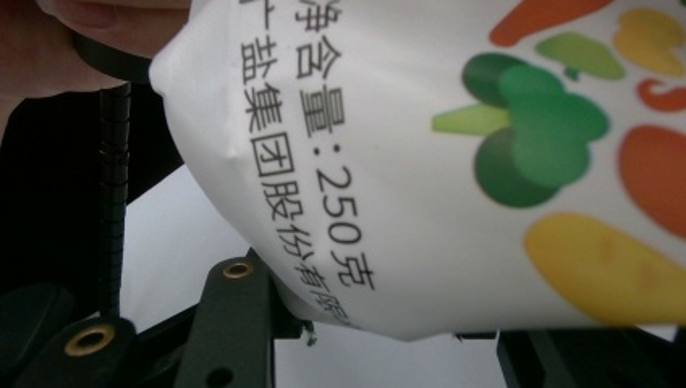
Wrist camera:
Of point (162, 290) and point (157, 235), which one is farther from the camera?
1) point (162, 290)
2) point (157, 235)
2)
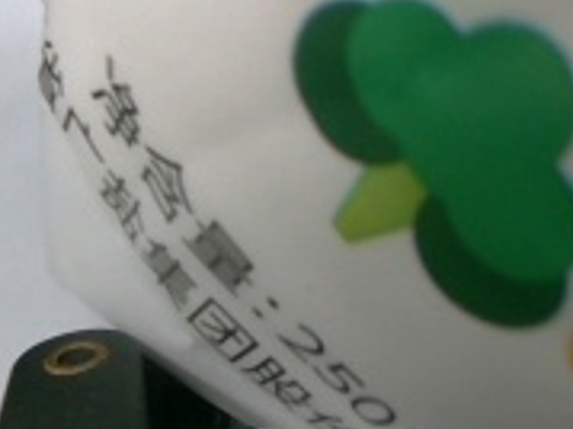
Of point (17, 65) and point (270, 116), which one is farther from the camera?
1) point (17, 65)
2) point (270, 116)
1)
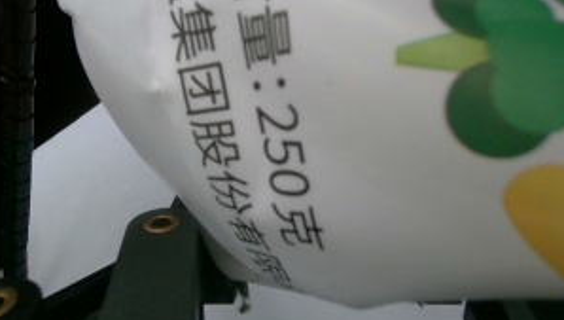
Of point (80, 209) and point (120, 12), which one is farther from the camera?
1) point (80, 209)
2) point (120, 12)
1)
